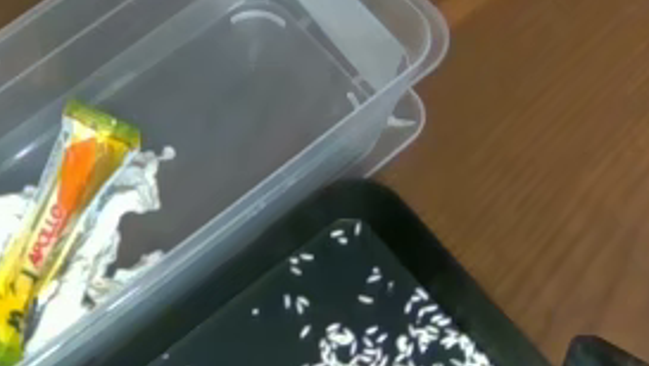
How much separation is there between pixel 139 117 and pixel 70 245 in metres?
0.09

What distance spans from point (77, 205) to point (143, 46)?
9.8cm

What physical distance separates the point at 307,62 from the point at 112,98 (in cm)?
11.2

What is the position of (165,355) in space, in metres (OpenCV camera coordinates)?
(-0.080, 0.086, 0.386)

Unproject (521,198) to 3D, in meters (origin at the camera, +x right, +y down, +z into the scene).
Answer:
(0.099, 0.007, 0.431)

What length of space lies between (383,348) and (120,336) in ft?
0.42

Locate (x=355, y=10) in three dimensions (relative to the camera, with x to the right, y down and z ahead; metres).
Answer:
(0.014, -0.084, 0.381)

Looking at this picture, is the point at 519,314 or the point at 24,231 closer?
the point at 24,231

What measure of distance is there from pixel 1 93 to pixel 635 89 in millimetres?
337

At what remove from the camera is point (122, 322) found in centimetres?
36.7

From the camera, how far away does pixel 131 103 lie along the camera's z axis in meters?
0.42

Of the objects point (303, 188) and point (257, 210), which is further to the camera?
point (303, 188)

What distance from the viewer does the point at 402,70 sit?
36.0 centimetres

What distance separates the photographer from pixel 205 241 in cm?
34.2

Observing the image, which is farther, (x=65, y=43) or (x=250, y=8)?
(x=250, y=8)

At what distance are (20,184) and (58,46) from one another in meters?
0.08

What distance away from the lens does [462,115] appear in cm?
44.3

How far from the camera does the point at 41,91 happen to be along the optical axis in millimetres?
381

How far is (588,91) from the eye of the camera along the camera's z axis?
0.45m

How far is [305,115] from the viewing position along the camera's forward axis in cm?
43.0

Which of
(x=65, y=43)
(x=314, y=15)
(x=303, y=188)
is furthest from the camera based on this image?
(x=314, y=15)

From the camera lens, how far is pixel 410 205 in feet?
1.39

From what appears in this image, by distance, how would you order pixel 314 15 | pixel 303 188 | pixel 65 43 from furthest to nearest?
pixel 314 15 → pixel 303 188 → pixel 65 43
